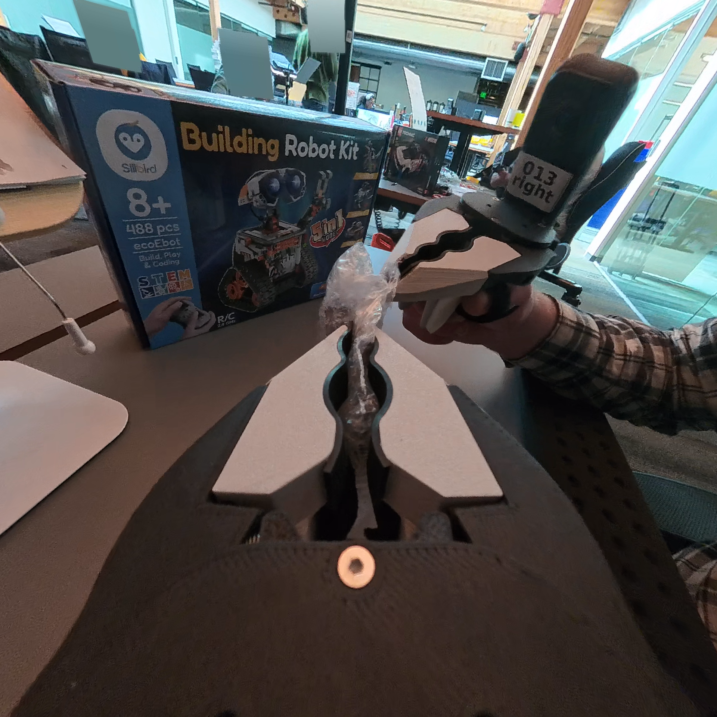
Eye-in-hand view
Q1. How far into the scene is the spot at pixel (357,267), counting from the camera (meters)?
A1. Estimated at 0.140 m.

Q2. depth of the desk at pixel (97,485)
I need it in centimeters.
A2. 21.9 cm from the camera.

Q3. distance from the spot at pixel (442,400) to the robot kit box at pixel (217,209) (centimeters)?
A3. I'd say 29.8 cm.

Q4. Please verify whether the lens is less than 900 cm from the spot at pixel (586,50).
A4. yes

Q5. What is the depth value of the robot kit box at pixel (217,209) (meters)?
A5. 0.288 m.

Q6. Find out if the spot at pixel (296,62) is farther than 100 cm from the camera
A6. yes

